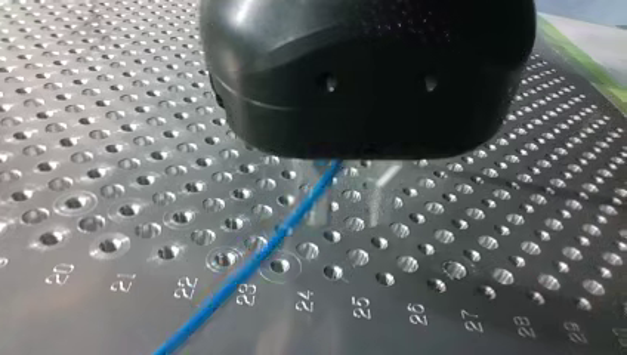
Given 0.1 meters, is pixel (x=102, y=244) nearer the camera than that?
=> No
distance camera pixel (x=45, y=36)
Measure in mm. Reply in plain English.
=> The depth of pixel (x=45, y=36) is 290 millimeters.
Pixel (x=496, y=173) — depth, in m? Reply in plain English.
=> Seen from the camera, pixel (x=496, y=173) lies at a depth of 0.250 meters.
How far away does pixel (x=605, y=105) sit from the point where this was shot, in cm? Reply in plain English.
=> The depth of pixel (x=605, y=105) is 37.5 centimeters.
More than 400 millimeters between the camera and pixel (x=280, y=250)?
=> No
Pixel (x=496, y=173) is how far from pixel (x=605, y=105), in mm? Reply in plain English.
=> The estimated distance from pixel (x=496, y=173) to pixel (x=605, y=105) is 198 millimeters.
